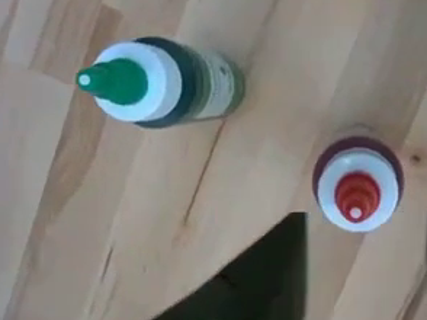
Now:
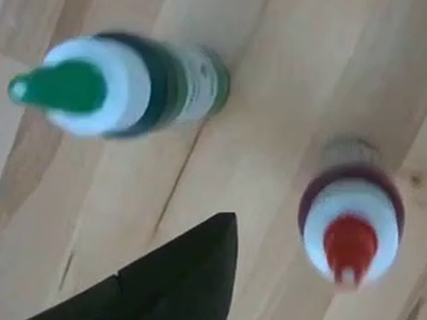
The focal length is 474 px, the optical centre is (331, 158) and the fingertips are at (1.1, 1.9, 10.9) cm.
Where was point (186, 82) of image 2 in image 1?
[209, 77]
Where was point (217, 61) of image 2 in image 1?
[232, 65]
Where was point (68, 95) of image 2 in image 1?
[120, 86]
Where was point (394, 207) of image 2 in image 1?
[398, 181]
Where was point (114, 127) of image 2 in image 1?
[153, 114]
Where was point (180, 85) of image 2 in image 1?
[205, 79]
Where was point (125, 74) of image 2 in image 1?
[161, 70]
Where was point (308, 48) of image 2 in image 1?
[312, 48]
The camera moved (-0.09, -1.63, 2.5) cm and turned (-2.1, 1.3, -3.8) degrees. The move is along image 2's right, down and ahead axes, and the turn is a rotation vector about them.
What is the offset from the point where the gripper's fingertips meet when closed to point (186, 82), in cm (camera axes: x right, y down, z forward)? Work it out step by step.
In image 1: (209, 77)
Lens distortion: small
With the camera's turn undone = (209, 77) rotated by (2.1, -1.3, 3.8) degrees = (203, 50)
Parallax in y = 50 - 82 = -32 px
Pixels from centre = 50 - 158 = -108 px
Depth = (focal length · move down - pixels from centre · move ahead) / parallax = (474 · (-1.63) - (-108) · 2.5) / (-32) = (-772.62 - (-270)) / (-32) = -502.62 / (-32) = 15.7 cm
Right of the camera = (x - centre x) · depth / focal length = (186 - 331) · 15.7 / 474 = -4.8 cm
Down from the camera = (y - centre y) · depth / focal length = (82 - 158) · 15.7 / 474 = -2.5 cm
From the fingertips = (right, down, depth) - fingertips = (-4.8, -2.5, 15.7) - (1.1, 1.9, 10.9) = (-5.9, -4.4, 4.8) cm
If I closed now, would that point be between the fingertips? no
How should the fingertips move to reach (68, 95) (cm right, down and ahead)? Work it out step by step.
In image 1: (120, 86)
Lens distortion: small
With the camera's turn undone = (120, 86) rotated by (2.1, -1.3, 3.8) degrees = (111, 53)
Parallax in x = 111 - 68 = 43 px
Pixels from centre = 111 - 331 = -220 px
Depth = (focal length · move right - pixels from centre · move ahead) / parallax = (474 · (-0.09) - (-220) · 2.5) / 43 = (-42.66 - (-550)) / 43 = 507.34 / 43 = 11.8 cm
Right of the camera = (x - centre x) · depth / focal length = (68 - 331) · 11.8 / 474 = -6.5 cm
Down from the camera = (y - centre y) · depth / focal length = (95 - 158) · 11.8 / 474 = -1.6 cm
From the fingertips = (right, down, depth) - fingertips = (-6.5, -1.6, 11.8) - (1.1, 1.9, 10.9) = (-7.6, -3.5, 0.9) cm
If I closed now, would that point be between the fingertips? no
